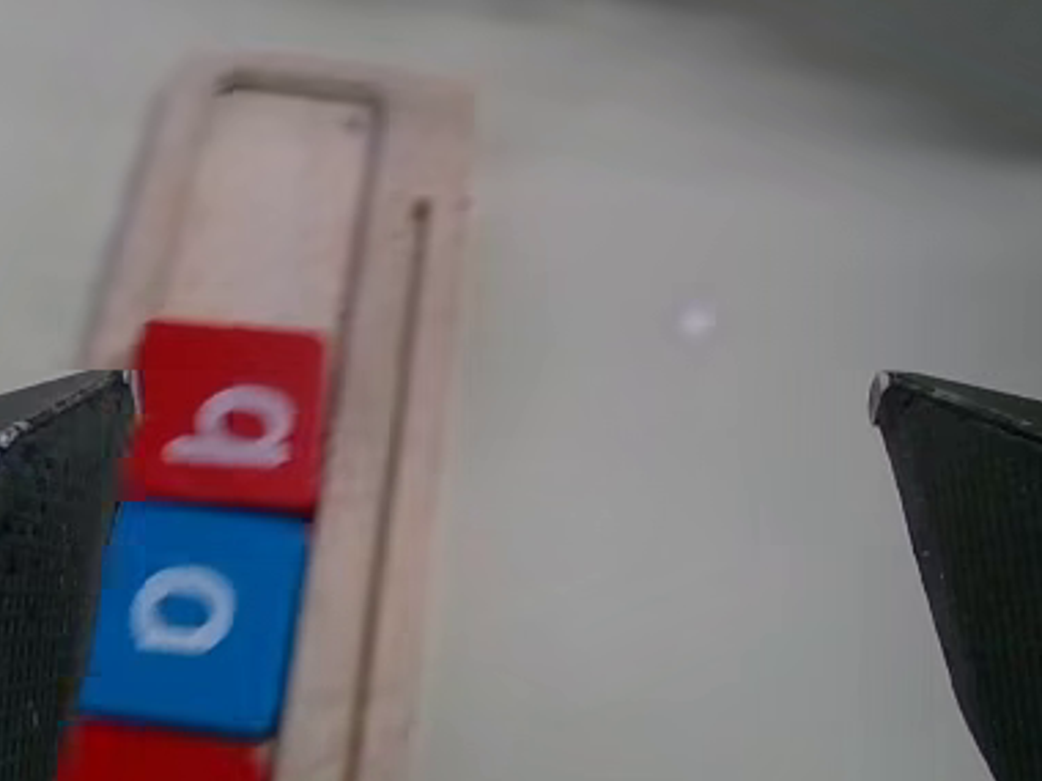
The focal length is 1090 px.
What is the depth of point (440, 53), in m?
0.222
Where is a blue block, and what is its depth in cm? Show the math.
Position in the image: (198, 601)
Opposite edges: (178, 724), (212, 510)
Span in pixels = √((212 - 178)² + (724 - 510)²) = 217 px
Actual span ≈ 3.1 cm
Depth = focal length × actual span / span in pixels = 1090 × 3.1 / 217 = 15.6 cm
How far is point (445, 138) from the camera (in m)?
0.207
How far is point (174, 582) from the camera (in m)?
0.156
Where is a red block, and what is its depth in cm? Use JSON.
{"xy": [228, 434], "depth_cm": 16.9}
